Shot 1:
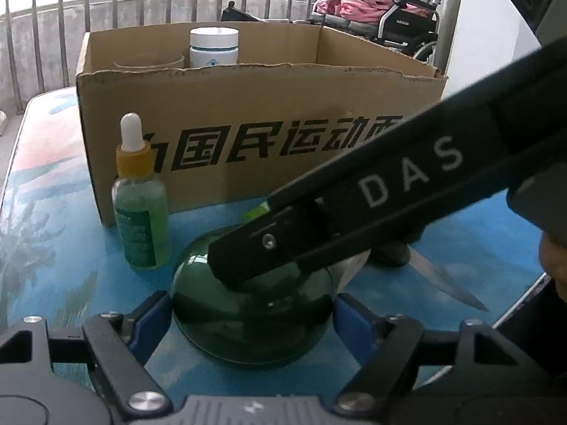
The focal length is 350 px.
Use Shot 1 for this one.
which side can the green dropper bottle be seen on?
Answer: Left
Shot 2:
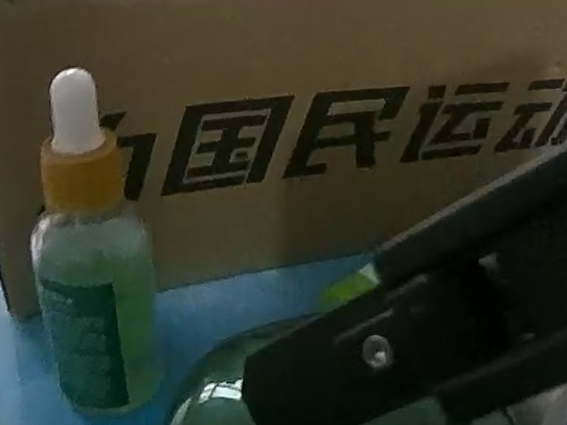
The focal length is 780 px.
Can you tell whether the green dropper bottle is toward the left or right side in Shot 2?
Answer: Left
